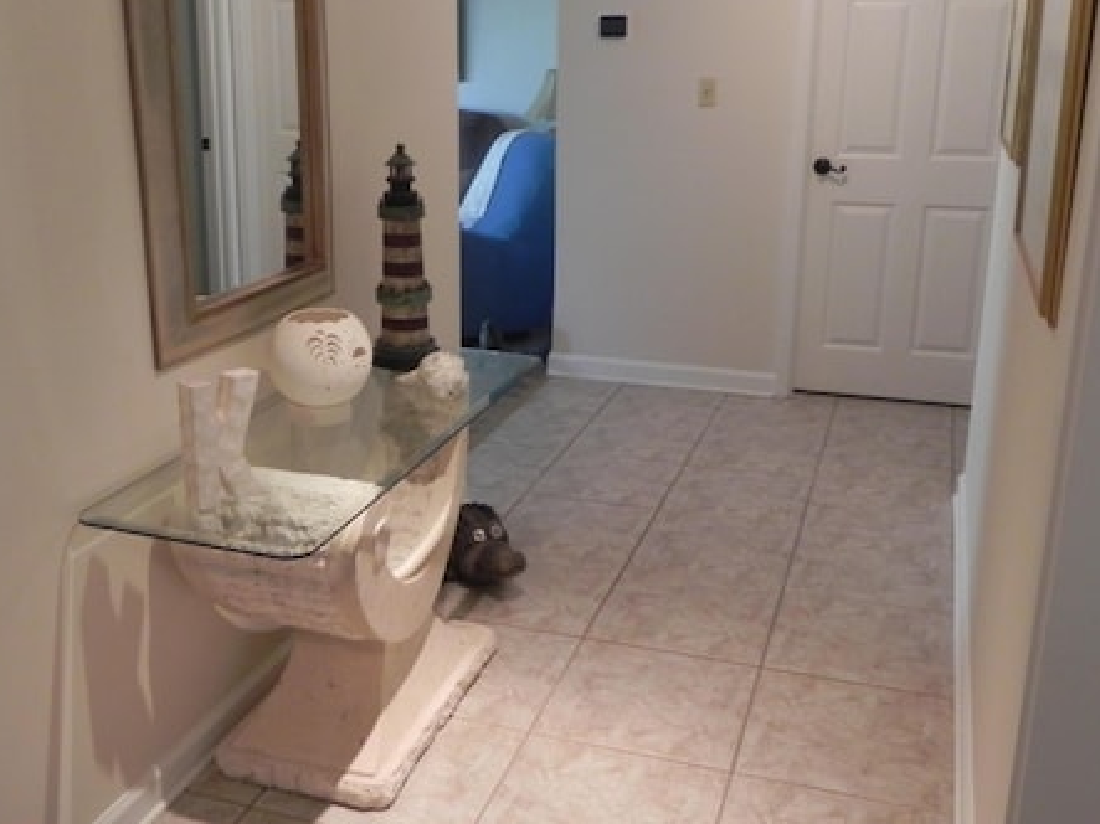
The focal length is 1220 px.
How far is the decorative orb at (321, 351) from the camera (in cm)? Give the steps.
Edge pixels: (269, 357), (372, 357)
Real size: about 19.7 cm
Size in pixels = 372 - 269 = 103 px
Depth = focal length * real size / size in pixels = 1220 * 19.7 / 103 = 233.3 cm
